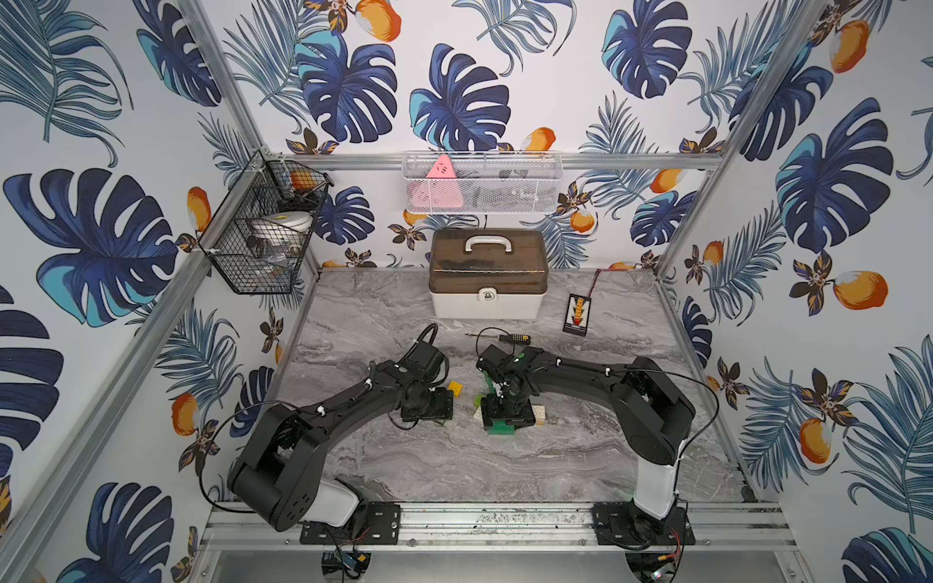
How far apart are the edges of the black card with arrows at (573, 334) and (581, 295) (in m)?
0.14
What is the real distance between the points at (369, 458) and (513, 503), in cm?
34.3
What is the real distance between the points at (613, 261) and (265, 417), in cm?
113.4
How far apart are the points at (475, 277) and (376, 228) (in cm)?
39.7
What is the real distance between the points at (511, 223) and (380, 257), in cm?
46.0
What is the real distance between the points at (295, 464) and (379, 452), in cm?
45.4
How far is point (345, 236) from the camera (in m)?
1.18
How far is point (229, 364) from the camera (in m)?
0.84
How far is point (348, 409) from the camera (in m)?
0.52
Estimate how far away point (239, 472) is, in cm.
45.0
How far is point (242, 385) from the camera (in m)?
0.89
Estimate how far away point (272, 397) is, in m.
1.00
